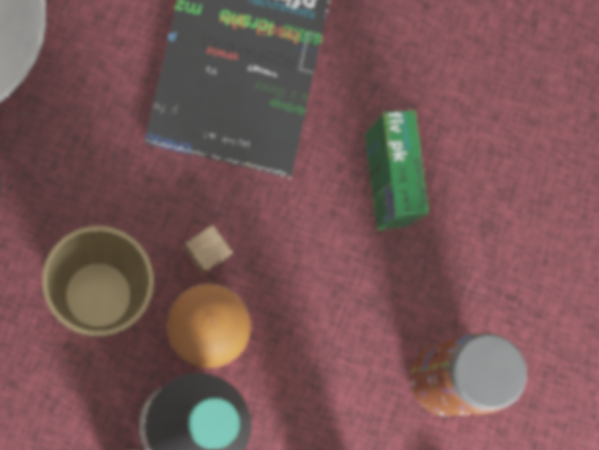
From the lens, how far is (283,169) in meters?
1.048

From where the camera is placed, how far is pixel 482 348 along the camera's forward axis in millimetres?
928

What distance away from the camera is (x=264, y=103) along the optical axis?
3.465 feet

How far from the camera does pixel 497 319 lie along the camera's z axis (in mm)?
1070

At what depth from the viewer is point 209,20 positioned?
1062 mm

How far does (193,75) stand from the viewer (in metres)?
1.050

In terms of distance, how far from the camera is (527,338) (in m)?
1.071

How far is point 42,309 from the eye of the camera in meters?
1.001
